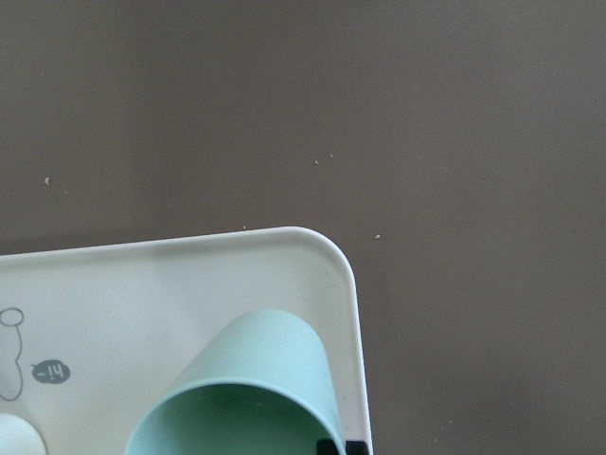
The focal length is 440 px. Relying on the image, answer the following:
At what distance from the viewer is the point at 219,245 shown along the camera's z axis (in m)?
0.256

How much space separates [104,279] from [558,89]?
276 mm

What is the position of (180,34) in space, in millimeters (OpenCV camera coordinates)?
(-72, -111, 253)

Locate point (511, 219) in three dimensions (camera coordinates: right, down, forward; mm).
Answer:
(108, -3, 228)

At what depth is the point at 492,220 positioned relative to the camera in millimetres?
230

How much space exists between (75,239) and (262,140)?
0.136 meters

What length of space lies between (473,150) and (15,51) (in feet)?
0.924

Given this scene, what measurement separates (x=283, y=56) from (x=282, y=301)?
0.138m

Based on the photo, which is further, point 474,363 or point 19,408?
point 19,408

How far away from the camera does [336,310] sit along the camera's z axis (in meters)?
0.246

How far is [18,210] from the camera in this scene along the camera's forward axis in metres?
0.281

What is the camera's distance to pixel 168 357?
0.268m

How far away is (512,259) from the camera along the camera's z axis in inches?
9.04

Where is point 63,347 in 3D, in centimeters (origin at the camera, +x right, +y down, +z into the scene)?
(-15.4, 7.8, 28.1)

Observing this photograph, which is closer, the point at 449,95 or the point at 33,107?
the point at 449,95

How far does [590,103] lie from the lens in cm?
21.8

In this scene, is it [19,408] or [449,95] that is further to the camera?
[19,408]

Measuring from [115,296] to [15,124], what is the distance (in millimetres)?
127

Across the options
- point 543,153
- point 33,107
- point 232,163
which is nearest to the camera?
point 543,153

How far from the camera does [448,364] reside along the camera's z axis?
0.786 ft

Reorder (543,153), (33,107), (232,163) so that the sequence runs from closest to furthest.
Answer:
(543,153)
(232,163)
(33,107)

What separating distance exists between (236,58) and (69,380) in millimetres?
228

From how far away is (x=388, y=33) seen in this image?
23.2cm
